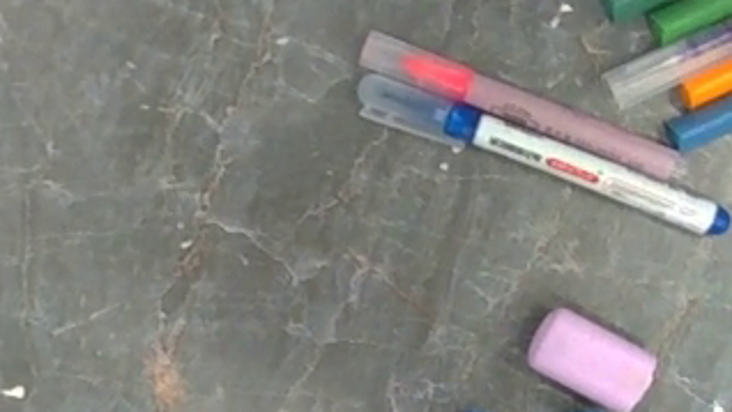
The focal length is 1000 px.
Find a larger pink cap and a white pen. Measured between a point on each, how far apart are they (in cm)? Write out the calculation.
Larger pink cap: at (588, 357), depth ≈ 33.7 cm
White pen: at (397, 104), depth ≈ 34.4 cm
Offset across the image ≈ 10.9 cm
Depth offset = 34.4 - 33.7 = 0.7 cm
Distance = √(offset across the image² + depth offset²) = √(10.9² + 0.7²) = 10.9 cm
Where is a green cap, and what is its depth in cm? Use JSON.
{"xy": [675, 21], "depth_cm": 33.3}
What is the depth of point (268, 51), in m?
0.35
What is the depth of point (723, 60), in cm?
33.3
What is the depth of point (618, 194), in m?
0.34
